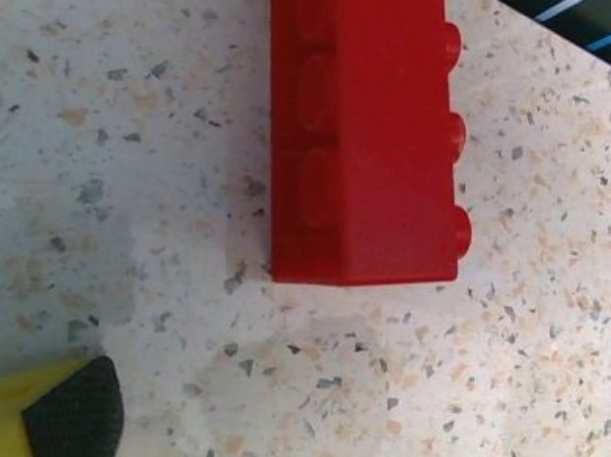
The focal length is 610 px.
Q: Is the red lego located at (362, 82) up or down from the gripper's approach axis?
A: up
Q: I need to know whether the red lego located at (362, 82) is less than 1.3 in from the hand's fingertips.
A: no
